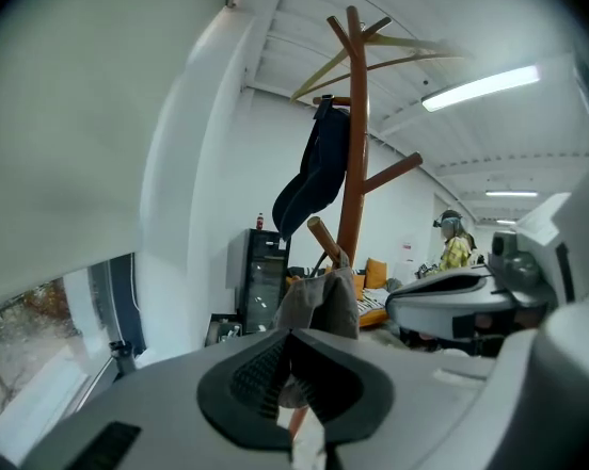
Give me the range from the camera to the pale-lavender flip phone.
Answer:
I don't see any pale-lavender flip phone in this image.
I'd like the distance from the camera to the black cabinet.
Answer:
around 56.2 inches
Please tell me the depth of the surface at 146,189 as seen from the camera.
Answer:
around 19.8 inches
